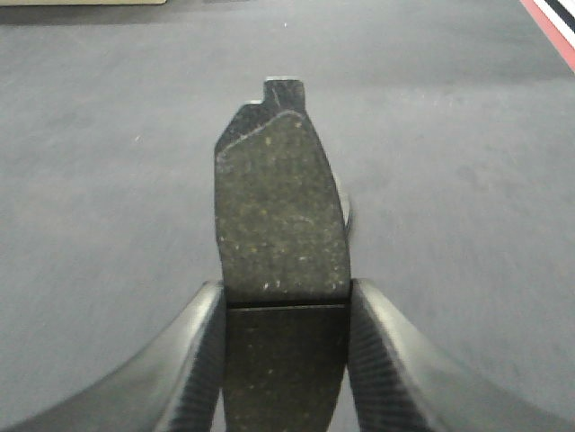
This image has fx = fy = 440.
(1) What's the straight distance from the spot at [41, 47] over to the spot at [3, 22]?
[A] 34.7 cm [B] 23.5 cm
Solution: B
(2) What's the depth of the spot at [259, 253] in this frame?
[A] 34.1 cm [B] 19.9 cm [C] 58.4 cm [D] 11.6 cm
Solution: D
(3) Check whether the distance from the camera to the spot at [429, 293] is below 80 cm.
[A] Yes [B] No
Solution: A
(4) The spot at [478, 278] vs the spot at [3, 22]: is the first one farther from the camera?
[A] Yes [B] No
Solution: B
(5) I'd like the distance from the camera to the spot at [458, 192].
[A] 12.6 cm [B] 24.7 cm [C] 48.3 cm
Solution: C
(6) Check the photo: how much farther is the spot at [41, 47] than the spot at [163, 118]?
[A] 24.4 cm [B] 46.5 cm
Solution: A
